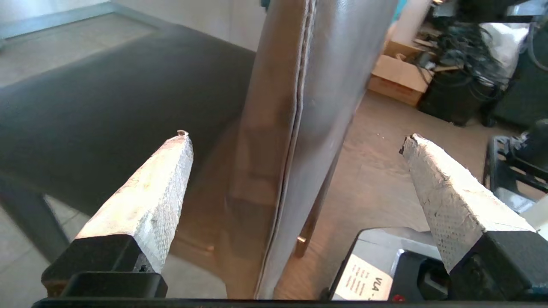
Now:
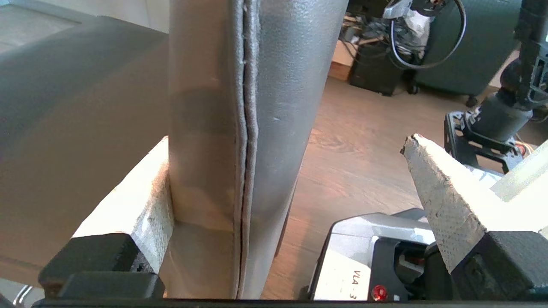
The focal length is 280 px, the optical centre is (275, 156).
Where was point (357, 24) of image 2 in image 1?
[434, 50]
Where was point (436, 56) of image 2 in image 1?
[521, 90]
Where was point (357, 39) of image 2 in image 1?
[433, 65]
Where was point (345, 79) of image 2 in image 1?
[414, 104]
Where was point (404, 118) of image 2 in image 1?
[476, 152]
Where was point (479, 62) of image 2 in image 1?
out of view
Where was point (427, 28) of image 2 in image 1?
[516, 59]
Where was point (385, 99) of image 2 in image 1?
[456, 129]
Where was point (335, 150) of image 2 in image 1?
[402, 178]
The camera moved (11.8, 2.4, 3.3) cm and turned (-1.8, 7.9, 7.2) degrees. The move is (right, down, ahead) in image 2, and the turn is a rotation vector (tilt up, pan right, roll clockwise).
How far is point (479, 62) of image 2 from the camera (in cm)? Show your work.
Match in image 1: out of view, so can't triangulate
Depth by eye: about 156.6 cm
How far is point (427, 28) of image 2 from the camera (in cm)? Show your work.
Match in image 1: (516, 59)
Lens distortion: small
Corrected for the turn = (516, 59) rotated by (1.8, -7.9, -7.2) degrees = (445, 34)
Parallax in x = 445 - 427 = 18 px
Pixels from centre = 445 - 275 = 170 px
Depth = (focal length * move right - pixels from centre * move ahead) / parallax = (280 * 11.8 - 170 * 3.3) / 18 = (3304 - 561) / 18 = 2743 / 18 = 152.4 cm
